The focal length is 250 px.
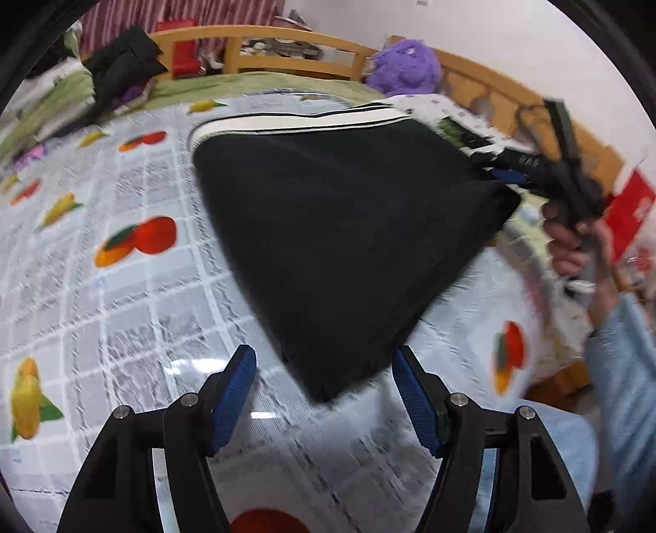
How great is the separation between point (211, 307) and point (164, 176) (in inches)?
7.80

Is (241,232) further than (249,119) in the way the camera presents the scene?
No

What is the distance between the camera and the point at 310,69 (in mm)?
875

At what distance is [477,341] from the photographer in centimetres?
17.7

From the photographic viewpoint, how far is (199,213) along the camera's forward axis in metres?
0.20

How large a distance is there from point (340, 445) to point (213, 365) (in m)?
0.08

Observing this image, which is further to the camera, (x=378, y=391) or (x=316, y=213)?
(x=316, y=213)

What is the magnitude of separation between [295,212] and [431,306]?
0.13 metres

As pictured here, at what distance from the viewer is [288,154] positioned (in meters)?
0.21

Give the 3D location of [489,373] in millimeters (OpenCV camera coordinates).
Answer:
(133, 71, 162)

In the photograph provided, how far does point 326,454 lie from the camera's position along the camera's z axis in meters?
0.11

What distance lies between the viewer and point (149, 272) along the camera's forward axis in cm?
15.5

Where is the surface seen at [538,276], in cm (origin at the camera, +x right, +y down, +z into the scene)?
(32.8, -1.3, 28.1)

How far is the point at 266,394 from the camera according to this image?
0.415 ft

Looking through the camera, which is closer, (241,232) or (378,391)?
(378,391)

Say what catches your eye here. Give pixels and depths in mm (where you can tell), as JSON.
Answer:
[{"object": "fruit-print sheet", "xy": [123, 295], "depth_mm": 139}, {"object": "wooden bed rail", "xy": [287, 45]}]

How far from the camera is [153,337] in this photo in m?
0.13

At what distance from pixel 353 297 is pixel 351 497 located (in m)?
0.12
